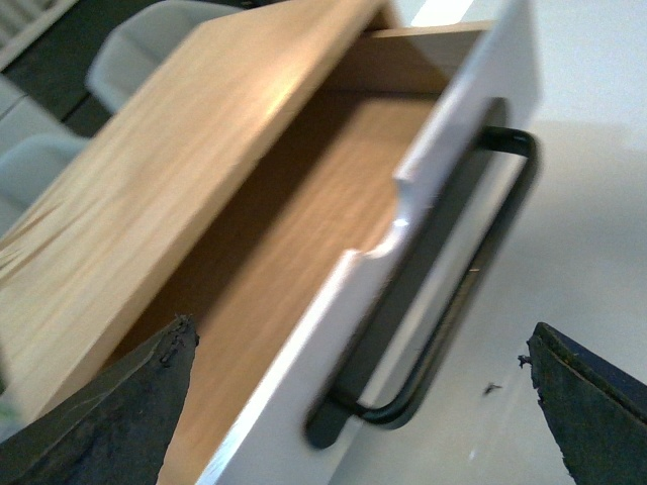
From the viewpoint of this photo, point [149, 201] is 0.271 metres away.
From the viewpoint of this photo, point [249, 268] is 0.298 metres away.
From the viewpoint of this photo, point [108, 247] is 0.263 metres away.
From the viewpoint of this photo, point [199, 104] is 0.330 metres away.
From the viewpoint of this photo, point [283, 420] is 0.161 metres away.
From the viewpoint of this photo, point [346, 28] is 0.273 metres away.
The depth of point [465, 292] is 0.176 metres.
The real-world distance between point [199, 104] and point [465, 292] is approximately 0.264 metres.
